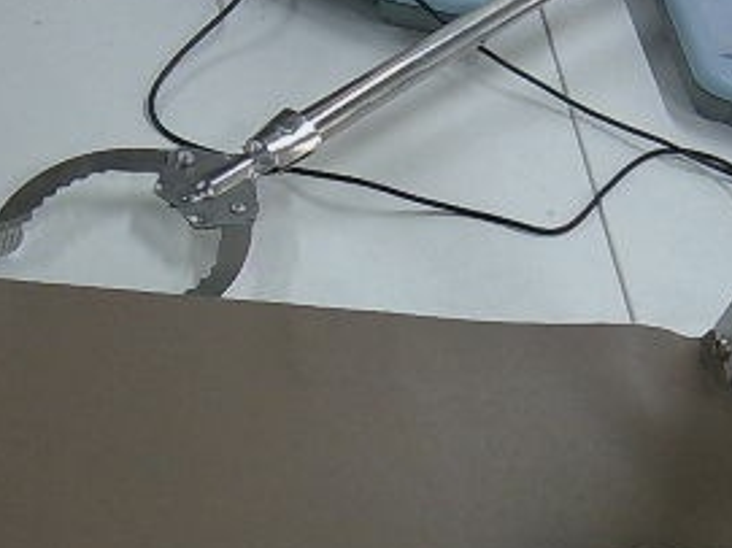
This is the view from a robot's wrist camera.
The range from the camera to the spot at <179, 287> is 58.6 centimetres.
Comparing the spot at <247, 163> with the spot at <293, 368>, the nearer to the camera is the spot at <293, 368>.
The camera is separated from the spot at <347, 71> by 72.6 centimetres.
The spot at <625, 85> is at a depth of 78.4 centimetres.
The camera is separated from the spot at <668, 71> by 80.3 centimetres.
